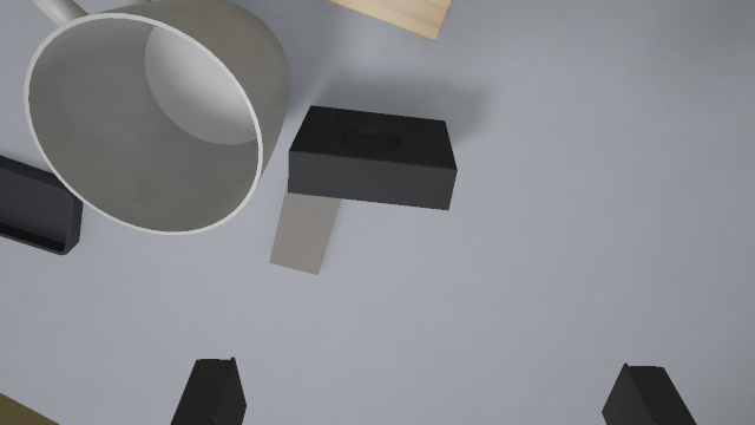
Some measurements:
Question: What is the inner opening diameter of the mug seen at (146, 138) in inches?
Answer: 3

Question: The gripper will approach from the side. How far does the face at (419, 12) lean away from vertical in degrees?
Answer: 90

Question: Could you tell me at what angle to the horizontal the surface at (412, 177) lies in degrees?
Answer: 0

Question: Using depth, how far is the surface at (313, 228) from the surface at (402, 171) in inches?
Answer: 4

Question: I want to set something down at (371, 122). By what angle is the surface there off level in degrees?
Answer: 89

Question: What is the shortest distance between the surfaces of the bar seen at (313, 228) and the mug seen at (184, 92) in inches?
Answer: 1

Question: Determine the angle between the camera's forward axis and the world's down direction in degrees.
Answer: 31

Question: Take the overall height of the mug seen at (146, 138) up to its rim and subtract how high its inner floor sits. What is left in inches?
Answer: 3

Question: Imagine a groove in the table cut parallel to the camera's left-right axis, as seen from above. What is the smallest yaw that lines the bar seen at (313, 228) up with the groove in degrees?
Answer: 73

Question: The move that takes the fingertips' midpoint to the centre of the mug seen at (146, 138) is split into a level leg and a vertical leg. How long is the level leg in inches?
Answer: 4

